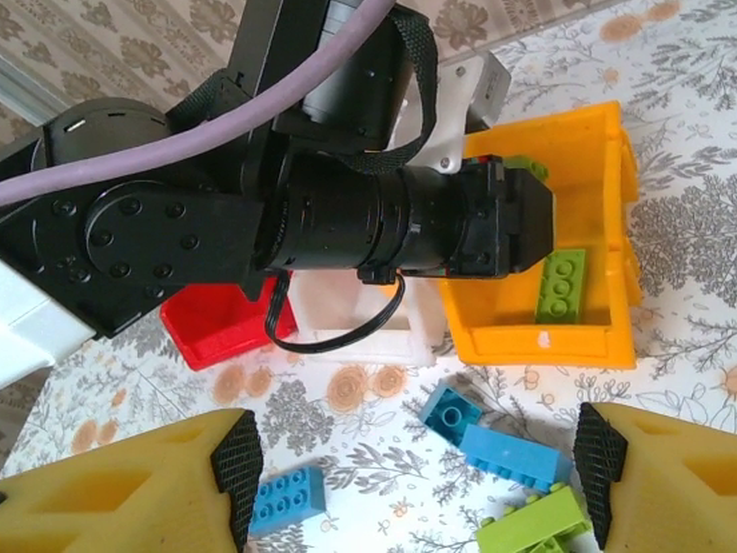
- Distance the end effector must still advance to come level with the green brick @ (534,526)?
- 12.4 cm
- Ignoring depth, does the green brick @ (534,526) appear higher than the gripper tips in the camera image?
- no
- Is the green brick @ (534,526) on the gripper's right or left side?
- right
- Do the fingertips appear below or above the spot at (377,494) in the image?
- above
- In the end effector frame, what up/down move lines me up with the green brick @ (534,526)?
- down: 20.3 cm
